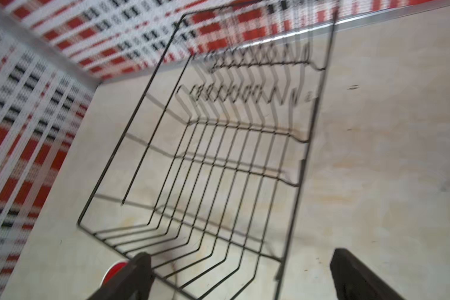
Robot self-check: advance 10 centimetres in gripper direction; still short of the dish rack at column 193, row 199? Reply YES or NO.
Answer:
YES
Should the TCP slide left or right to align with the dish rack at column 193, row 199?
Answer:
left
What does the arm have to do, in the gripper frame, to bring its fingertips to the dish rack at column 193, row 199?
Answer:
left: 9.0 centimetres, down: 16.2 centimetres, forward: 25.0 centimetres
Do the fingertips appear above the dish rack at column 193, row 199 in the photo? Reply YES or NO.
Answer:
NO
